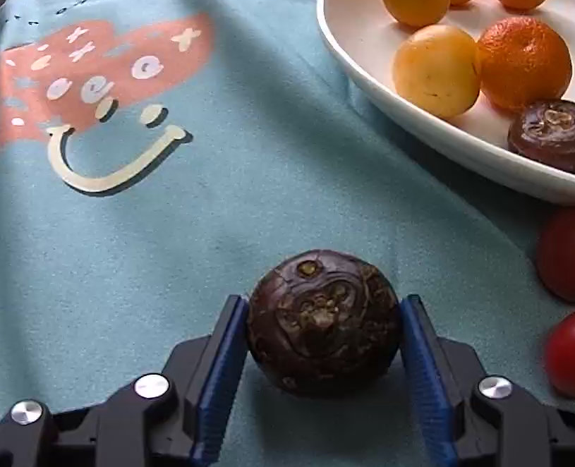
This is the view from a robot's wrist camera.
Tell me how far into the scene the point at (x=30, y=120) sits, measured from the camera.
Close to 19.6 cm.
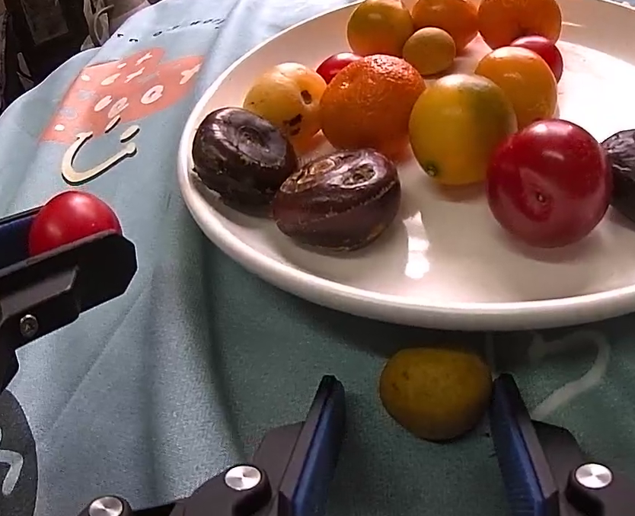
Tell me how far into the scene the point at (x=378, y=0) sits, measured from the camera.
Close to 22.8 cm.
